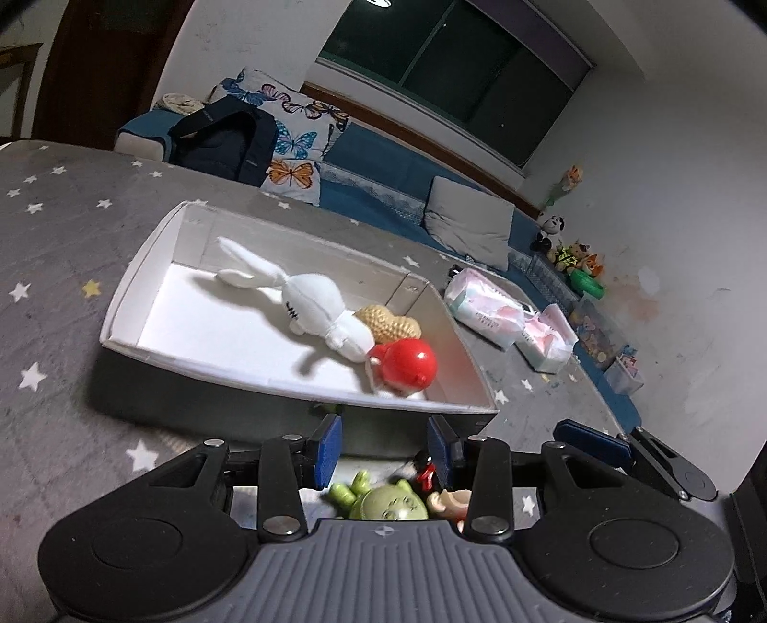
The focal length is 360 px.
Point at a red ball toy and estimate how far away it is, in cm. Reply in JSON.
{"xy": [408, 362], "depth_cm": 28.6}
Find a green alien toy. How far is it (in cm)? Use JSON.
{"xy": [387, 502], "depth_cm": 19.3}
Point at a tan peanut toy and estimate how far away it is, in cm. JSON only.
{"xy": [387, 327], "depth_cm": 34.5}
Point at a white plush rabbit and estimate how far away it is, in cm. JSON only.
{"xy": [312, 299], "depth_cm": 29.3}
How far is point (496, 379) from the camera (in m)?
0.451
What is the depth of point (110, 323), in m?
0.146
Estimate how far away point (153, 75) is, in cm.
116.3
